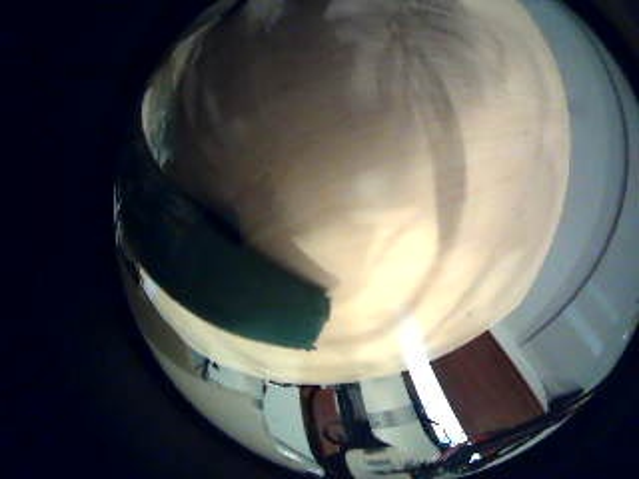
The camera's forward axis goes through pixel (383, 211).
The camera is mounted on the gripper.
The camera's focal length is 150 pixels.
I need the depth offset of point 478,314 relative to point 442,256, please.
~2.4 inches

Please give distance of point 484,112 from point 442,256.
~2.8 inches

How much distance separates the camera from point 390,294?
~2.9 inches

Give me the depth of point 364,138.
~1.7 inches

depth of point 478,196
~2.5 inches

At what distance from the camera does point 484,112 appear?
~1.9 inches

